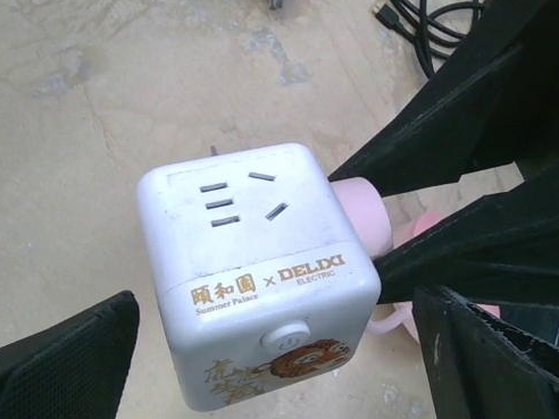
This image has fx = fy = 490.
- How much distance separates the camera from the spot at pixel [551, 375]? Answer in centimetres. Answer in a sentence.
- The distance from the camera to the spot at pixel [551, 375] is 8.0cm.
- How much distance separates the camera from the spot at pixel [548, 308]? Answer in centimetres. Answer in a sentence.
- The distance from the camera to the spot at pixel [548, 308] is 15.6cm.
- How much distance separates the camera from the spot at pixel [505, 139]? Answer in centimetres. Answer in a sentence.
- The distance from the camera to the spot at pixel [505, 139] is 17.4cm.
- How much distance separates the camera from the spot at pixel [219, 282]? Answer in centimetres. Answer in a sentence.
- The distance from the camera to the spot at pixel [219, 282] is 12.1cm.
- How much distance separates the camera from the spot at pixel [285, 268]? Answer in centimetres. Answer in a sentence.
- The distance from the camera to the spot at pixel [285, 268] is 12.4cm.
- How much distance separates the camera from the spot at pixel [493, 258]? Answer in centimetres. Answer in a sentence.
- The distance from the camera to the spot at pixel [493, 258] is 14.3cm.
